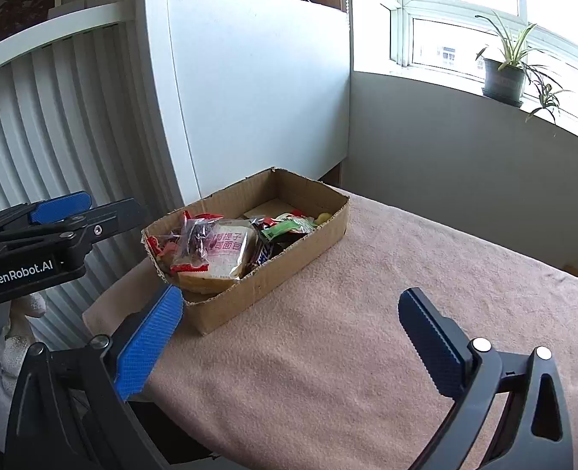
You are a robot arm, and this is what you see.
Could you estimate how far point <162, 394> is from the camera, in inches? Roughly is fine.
8 in.
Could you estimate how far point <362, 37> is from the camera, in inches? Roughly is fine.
27 in.
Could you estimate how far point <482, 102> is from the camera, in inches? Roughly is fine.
21 in.
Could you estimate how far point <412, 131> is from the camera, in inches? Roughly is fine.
28 in.
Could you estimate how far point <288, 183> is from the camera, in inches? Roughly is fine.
17 in.
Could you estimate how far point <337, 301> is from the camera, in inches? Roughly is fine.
12 in.
